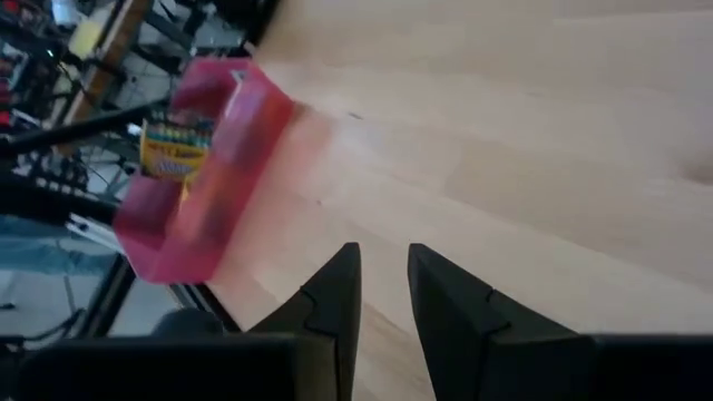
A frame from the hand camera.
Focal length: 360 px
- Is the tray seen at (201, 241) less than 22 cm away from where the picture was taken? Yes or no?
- no
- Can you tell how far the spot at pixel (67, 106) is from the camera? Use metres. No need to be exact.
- 1.48 m
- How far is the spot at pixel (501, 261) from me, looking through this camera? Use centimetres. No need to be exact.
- 21 cm
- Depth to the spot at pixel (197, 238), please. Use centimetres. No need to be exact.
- 38 cm
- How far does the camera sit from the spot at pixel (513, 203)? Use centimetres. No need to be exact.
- 22 cm
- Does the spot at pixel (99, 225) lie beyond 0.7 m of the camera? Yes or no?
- no
